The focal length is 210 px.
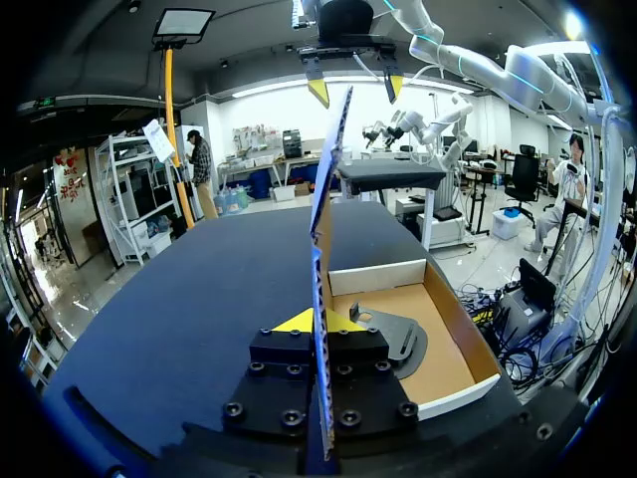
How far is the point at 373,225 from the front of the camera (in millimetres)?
492

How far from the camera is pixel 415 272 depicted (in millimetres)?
264

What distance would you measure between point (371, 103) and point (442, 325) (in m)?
5.082

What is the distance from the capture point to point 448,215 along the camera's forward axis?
62.42 inches

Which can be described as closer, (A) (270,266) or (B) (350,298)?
(B) (350,298)

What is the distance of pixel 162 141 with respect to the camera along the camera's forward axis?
2.386 ft

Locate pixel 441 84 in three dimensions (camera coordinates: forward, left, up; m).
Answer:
(3.587, -3.021, 3.731)

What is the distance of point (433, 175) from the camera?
123.9 cm

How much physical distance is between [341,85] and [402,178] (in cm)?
406.8

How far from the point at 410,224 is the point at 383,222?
1580 millimetres

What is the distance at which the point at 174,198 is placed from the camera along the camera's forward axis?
116.55 inches

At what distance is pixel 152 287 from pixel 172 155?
728 millimetres

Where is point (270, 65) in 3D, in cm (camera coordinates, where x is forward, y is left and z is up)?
(337.5, 107.9, 364.8)

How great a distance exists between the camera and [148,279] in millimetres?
358

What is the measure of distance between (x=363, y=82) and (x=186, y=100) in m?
4.116

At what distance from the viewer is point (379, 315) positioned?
205 millimetres

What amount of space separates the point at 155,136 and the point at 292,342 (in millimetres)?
1145

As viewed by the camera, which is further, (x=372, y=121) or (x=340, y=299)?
(x=372, y=121)

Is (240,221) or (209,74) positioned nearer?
(240,221)

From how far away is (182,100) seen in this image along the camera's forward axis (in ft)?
10.632

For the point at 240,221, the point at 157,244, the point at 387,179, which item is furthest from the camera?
the point at 157,244

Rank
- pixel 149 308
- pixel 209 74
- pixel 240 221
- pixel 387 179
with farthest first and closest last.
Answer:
pixel 209 74 → pixel 387 179 → pixel 240 221 → pixel 149 308

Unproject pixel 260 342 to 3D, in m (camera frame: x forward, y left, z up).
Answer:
(0.074, 0.024, -0.043)
